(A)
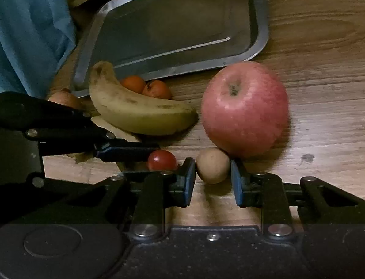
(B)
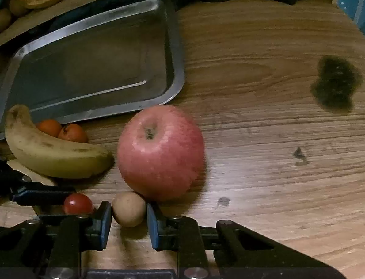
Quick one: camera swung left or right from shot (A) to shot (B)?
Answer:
right
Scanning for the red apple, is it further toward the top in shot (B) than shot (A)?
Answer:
no
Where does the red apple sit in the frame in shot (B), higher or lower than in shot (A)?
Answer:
lower
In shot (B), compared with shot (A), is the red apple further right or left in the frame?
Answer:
left
